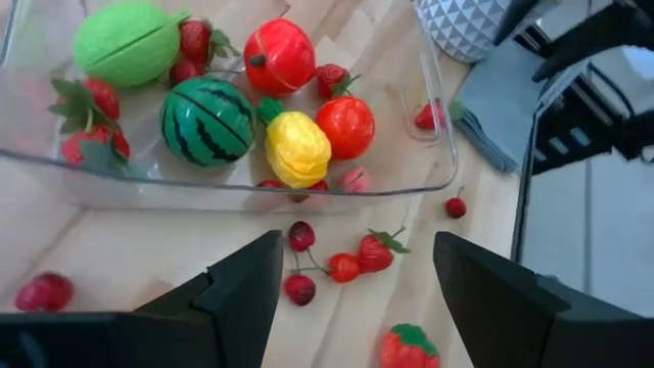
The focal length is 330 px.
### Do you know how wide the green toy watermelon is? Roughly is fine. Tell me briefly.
Maybe 0.06 m.

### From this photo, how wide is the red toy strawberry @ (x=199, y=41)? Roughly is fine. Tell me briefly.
Just about 0.04 m.

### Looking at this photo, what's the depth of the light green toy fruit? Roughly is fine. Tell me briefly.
The depth is 0.20 m.

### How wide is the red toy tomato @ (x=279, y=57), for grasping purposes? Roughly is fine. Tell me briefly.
0.06 m, roughly.

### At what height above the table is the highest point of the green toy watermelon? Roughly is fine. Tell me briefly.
It reaches 0.06 m.

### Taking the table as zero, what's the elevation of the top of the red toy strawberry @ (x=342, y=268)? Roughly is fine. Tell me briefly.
Its top is 0.02 m up.

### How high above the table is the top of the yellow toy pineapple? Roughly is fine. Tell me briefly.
Its top is 0.05 m up.

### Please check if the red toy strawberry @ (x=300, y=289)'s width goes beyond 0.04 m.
No.

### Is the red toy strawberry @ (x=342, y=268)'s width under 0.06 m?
Yes.

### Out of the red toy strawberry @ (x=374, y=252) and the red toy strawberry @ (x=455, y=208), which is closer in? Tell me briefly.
The red toy strawberry @ (x=374, y=252) is in front.

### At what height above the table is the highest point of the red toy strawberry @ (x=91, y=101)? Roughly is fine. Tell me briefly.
It reaches 0.04 m.

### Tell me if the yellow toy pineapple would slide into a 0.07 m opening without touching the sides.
Yes.

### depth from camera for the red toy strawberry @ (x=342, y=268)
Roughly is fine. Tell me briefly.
0.26 m or so.

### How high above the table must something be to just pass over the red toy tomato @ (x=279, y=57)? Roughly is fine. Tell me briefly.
It reaches 0.05 m.

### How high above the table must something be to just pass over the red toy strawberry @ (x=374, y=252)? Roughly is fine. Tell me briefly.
Its top is 0.03 m up.

